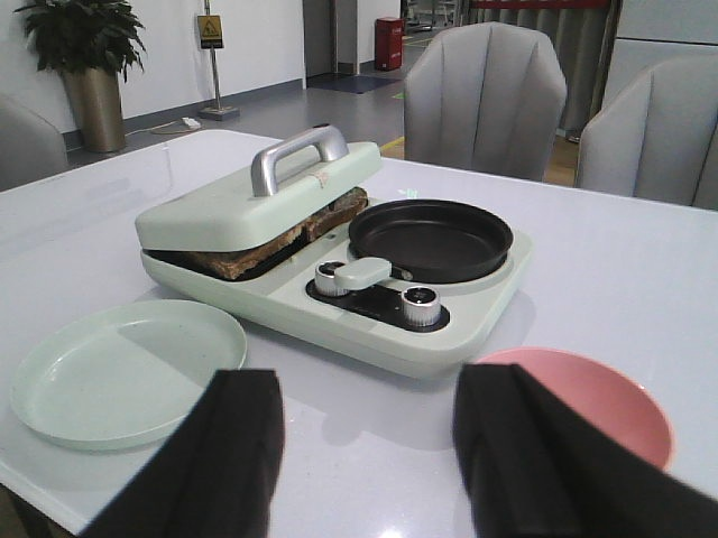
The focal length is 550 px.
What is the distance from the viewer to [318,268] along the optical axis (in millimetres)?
479

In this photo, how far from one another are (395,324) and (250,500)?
1.190ft

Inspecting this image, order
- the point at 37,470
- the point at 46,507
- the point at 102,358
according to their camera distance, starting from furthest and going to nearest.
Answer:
the point at 102,358 → the point at 37,470 → the point at 46,507

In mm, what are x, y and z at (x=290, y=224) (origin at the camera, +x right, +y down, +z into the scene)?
(-60, -28, 498)

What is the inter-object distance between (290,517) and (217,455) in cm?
30.7

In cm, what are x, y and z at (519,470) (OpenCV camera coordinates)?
(2.4, 3.1, 8.0)

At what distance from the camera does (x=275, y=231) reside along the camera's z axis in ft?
1.588

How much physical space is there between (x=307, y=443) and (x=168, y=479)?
1.148ft

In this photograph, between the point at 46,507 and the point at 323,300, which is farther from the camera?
the point at 323,300

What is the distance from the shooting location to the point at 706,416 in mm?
436

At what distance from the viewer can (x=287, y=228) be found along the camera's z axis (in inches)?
19.55

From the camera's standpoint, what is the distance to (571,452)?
76 millimetres

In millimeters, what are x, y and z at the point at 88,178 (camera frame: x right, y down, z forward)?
(-445, -129, 925)

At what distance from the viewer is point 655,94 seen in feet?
3.858

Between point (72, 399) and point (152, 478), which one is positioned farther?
point (72, 399)

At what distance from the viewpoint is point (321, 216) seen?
0.589 m

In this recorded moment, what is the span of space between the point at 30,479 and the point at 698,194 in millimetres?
1276

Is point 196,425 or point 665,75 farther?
point 665,75

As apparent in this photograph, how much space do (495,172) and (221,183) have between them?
1.361 metres

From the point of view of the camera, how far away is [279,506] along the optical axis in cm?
36.4

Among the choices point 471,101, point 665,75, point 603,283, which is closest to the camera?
point 603,283

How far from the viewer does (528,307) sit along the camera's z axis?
571mm

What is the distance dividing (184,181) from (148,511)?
2.955 feet
